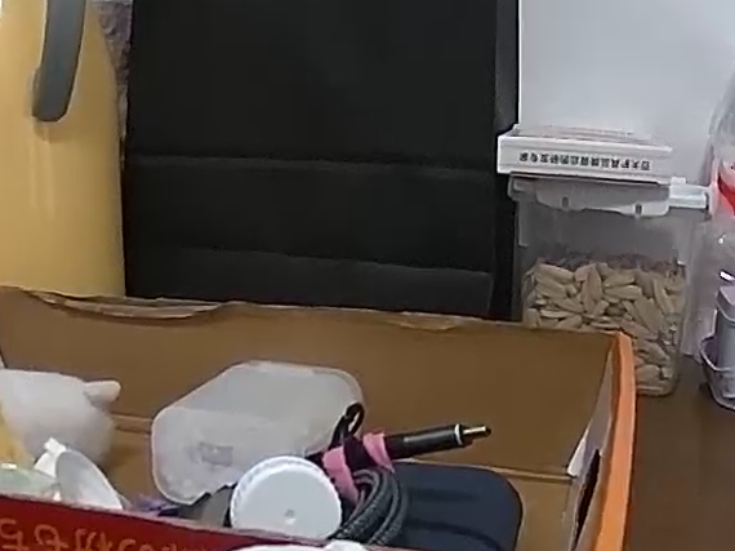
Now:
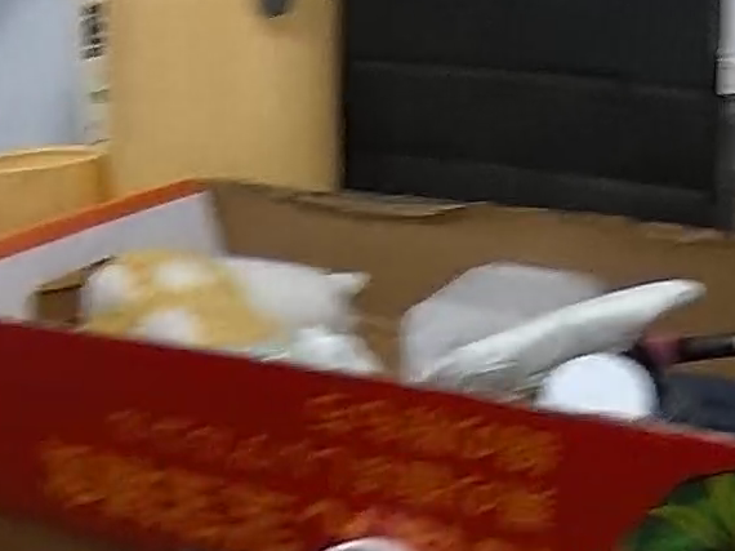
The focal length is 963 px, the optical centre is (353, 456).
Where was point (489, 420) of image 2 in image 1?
[145, 539]
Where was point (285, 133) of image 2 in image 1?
[66, 234]
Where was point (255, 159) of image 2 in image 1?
[39, 260]
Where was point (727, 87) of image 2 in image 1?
[505, 166]
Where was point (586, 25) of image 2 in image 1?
[366, 110]
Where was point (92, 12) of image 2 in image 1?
out of view
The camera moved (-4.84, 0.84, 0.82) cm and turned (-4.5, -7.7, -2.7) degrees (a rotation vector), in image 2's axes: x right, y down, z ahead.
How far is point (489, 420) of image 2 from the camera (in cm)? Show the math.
Same point in image 1: (145, 539)
Lens distortion: small
Without the rotation = (145, 539) rotated by (4.5, 7.7, 2.7) degrees = (276, 456)
Disparity in x = 276 - 489 = -213 px
Pixels from centre = 276 - 353 = -77 px
Depth = (focal length * move right - pixels from centre * move ahead) / disparity = (963 * (-4.84) - (-77) * 0.82) / (-213) = (-4660.92 - (-63.14)) / (-213) = -4597.78 / (-213) = 21.6 cm
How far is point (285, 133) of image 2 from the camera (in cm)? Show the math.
Same point in image 1: (66, 234)
Lens distortion: too large to triangulate
Estimated depth: about 51.3 cm
